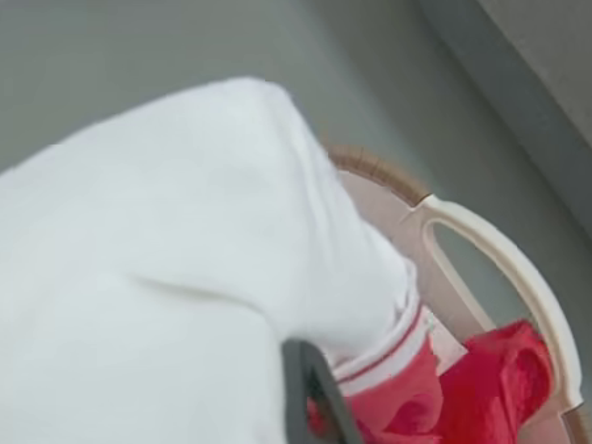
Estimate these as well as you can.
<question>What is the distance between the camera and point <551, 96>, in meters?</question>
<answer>~0.417 meters.</answer>
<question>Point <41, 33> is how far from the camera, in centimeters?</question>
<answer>~47.5 centimeters.</answer>
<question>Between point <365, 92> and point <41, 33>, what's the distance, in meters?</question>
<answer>~0.247 meters.</answer>
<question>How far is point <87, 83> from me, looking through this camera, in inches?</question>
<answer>~18.3 inches.</answer>
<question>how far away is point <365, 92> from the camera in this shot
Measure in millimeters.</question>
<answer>~521 millimeters.</answer>
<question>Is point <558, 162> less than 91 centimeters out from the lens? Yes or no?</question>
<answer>Yes.</answer>
